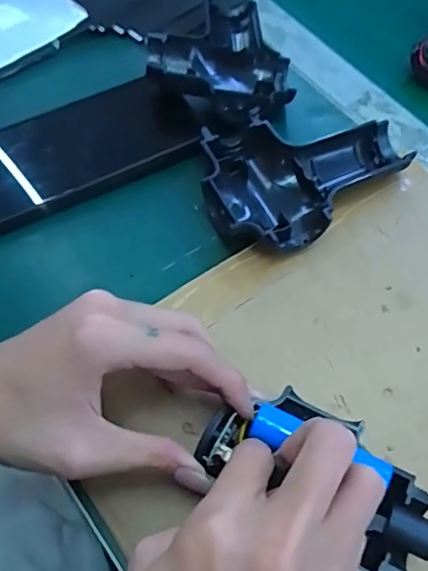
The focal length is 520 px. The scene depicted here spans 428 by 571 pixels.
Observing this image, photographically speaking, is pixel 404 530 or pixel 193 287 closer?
pixel 404 530

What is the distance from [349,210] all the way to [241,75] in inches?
5.61

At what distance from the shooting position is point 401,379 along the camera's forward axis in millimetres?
288

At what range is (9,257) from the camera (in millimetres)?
349

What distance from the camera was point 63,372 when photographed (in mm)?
220

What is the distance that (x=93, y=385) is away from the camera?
0.224m

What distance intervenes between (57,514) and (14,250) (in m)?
0.235

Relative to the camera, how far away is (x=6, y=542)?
0.432m

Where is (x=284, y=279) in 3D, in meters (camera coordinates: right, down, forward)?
(0.044, -0.003, 0.323)

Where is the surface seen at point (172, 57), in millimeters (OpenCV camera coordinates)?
(-28, -163, 391)

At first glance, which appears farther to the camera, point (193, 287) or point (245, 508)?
point (193, 287)

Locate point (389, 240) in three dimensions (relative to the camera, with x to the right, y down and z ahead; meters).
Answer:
(0.116, -0.029, 0.338)

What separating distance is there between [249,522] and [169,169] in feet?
0.862

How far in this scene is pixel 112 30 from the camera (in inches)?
17.55

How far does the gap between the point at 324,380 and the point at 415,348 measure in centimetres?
5.9

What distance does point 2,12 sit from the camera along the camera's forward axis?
453 millimetres

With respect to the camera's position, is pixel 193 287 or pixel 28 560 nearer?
pixel 193 287

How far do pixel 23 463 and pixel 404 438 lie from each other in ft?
0.619

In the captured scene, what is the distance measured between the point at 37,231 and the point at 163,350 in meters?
0.170

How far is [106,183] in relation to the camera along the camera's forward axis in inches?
14.29

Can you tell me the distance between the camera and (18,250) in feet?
1.156

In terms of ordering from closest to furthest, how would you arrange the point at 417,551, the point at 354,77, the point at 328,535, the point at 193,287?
the point at 328,535 < the point at 417,551 < the point at 193,287 < the point at 354,77

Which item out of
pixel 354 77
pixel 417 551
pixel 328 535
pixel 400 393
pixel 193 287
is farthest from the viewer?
pixel 354 77
